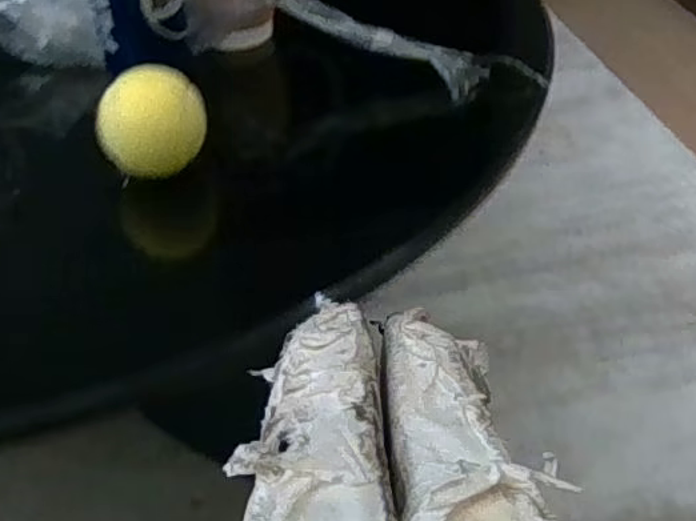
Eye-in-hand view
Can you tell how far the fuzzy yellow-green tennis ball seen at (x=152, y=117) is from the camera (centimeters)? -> Its depth is about 51.0 centimeters.
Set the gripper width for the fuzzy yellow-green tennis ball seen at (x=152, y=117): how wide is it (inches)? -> 2.6 inches or so.
